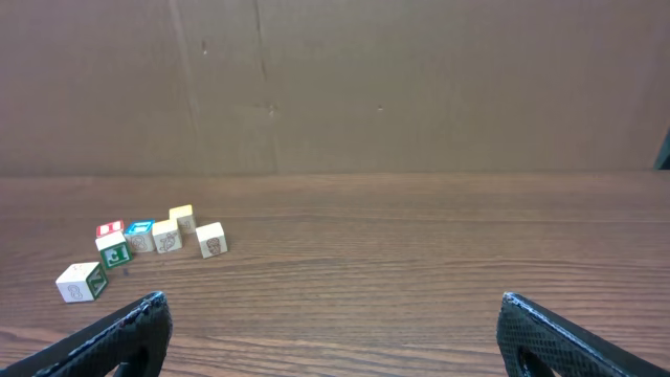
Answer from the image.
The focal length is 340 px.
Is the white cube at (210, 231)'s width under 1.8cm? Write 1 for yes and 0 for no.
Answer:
0
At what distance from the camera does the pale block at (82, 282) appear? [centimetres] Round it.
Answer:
About 35cm.
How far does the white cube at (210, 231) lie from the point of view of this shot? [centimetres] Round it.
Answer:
Roughly 42cm.
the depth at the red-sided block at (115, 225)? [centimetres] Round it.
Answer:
Close to 45cm.
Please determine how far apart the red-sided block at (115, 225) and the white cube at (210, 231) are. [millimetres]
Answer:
Close to 138mm.
